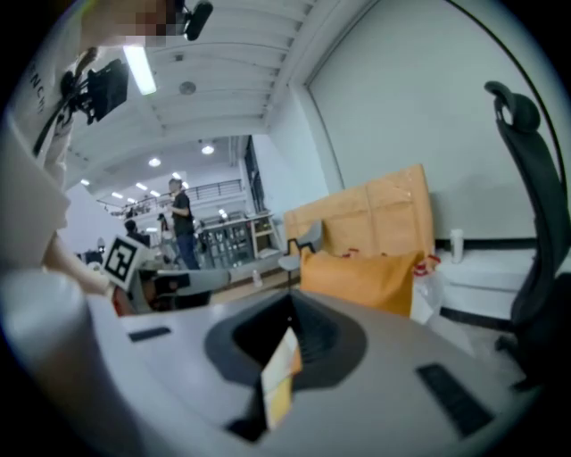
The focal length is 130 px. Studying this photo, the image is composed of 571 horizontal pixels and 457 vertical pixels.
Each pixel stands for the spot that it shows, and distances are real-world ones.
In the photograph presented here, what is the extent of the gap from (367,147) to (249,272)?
2118 mm

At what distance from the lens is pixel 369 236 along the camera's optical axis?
931 mm

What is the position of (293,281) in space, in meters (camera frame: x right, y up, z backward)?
(0.053, -0.739, -1.656)

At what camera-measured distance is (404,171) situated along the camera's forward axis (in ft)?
1.993

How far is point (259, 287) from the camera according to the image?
1600 mm

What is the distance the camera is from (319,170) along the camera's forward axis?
1.352 metres

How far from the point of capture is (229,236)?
257.2 cm

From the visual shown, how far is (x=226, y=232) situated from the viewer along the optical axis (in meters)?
2.543

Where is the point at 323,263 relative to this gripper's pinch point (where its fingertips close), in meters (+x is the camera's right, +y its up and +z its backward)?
(0.107, -0.061, -0.268)

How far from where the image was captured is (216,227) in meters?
2.335

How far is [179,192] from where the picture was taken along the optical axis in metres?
1.583

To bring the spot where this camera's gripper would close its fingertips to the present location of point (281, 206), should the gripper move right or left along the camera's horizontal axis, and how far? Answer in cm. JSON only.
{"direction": "left", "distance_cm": 14.2}

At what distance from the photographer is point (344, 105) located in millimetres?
1012

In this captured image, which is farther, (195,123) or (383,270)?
(195,123)

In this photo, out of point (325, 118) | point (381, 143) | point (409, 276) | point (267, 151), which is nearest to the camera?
point (409, 276)

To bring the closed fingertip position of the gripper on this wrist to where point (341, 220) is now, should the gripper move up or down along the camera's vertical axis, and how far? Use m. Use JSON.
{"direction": "up", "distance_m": 0.095}

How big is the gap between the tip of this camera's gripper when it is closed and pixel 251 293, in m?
1.660

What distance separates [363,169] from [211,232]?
2591 mm

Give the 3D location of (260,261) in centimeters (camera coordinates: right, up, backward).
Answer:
(-47.3, -61.6, -219.1)

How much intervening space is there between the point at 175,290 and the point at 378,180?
1.058 m

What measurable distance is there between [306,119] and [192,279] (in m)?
1.760

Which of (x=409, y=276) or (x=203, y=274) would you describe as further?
(x=409, y=276)

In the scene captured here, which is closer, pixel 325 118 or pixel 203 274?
pixel 203 274

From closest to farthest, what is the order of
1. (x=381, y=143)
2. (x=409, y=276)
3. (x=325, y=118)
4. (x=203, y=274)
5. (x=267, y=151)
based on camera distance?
1. (x=203, y=274)
2. (x=409, y=276)
3. (x=381, y=143)
4. (x=325, y=118)
5. (x=267, y=151)

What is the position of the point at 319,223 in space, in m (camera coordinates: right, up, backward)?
(0.313, 0.011, -1.338)

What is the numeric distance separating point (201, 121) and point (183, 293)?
2887 mm

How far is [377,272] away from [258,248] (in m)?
3.096
